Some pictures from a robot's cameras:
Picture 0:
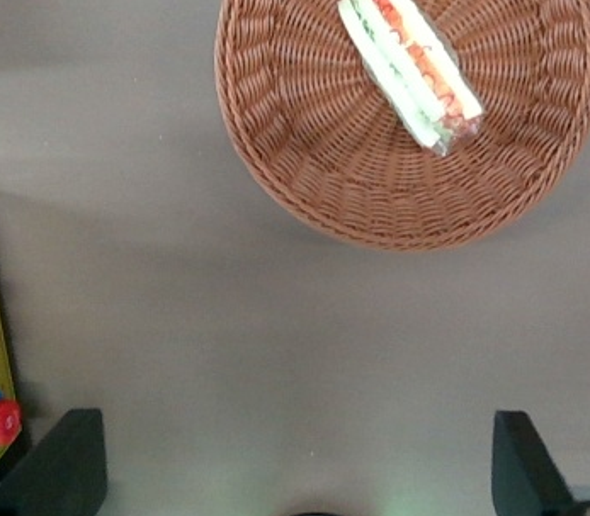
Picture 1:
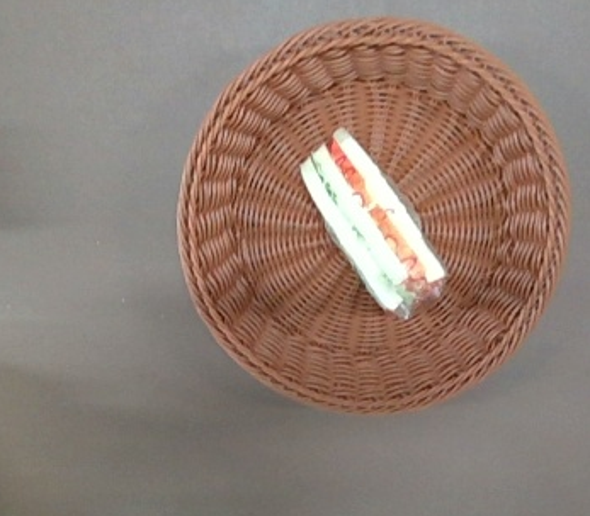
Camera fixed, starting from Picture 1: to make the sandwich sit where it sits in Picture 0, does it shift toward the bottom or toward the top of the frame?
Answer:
toward the top
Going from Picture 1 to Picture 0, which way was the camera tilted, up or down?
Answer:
down
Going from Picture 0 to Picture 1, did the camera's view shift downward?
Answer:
no
